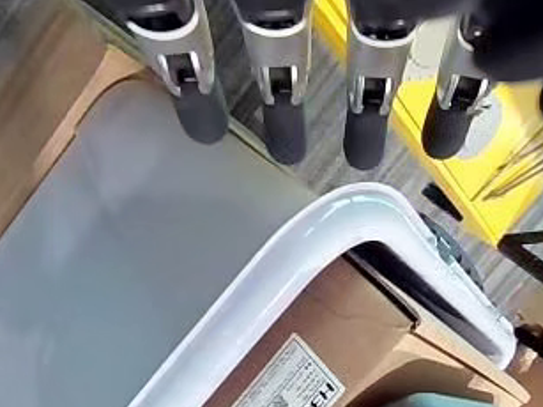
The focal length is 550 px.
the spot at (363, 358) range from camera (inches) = 11.5
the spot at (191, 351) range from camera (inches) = 12.0
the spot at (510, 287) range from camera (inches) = 57.9
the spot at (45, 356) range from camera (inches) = 16.5
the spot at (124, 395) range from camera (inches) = 13.5
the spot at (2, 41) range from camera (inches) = 24.8
